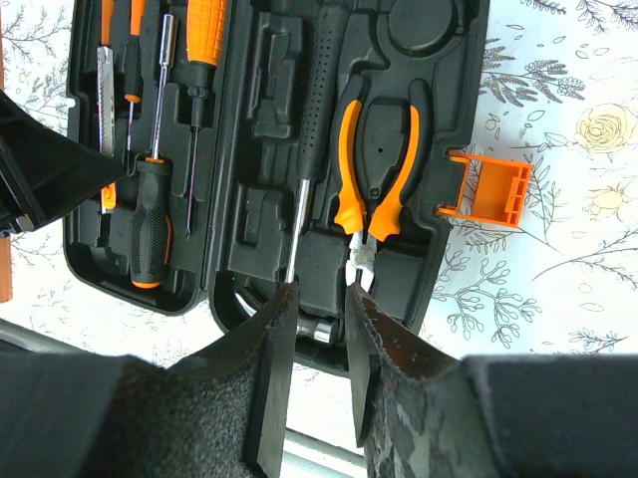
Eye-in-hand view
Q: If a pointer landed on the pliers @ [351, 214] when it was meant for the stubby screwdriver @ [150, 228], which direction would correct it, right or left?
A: Left.
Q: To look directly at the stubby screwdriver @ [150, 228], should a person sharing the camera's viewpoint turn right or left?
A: Left.
